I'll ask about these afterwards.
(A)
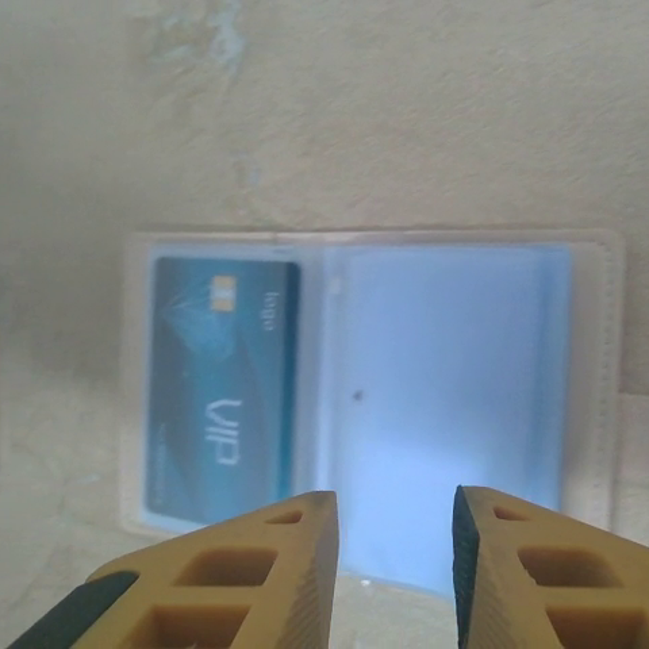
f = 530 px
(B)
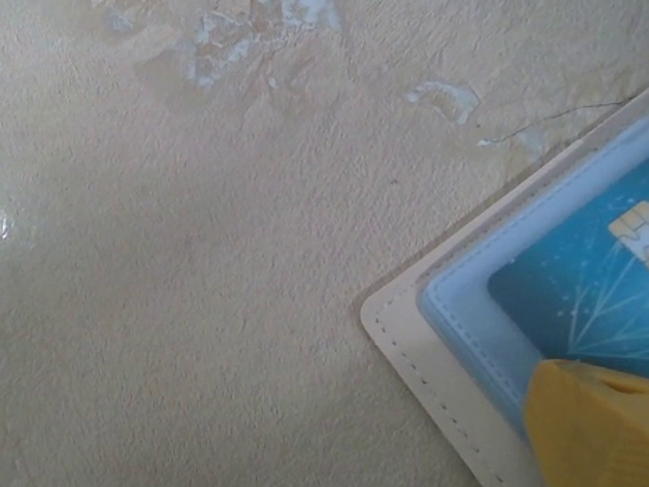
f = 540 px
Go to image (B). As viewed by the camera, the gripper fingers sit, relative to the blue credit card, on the left.
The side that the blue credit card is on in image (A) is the left.
